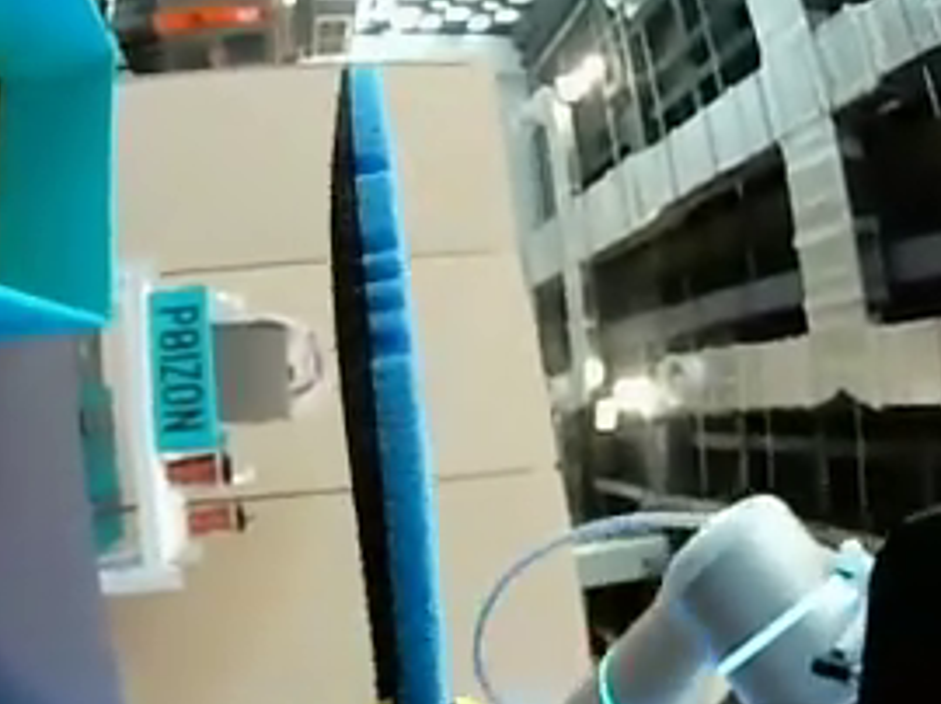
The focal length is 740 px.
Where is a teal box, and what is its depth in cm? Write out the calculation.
Position in the image: (179, 315)
Edge pixels: (176, 287), (189, 454)
Size in the image = sqrt((189 - 176)^2 + (454 - 287)^2) = 168 px
Real size ≈ 41.0 cm
Distance = focal length * real size / size in the image = 740 * 41.0 / 168 = 180.6 cm
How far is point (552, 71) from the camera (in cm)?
732.3
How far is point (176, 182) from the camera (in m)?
2.40
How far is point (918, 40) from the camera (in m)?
3.14
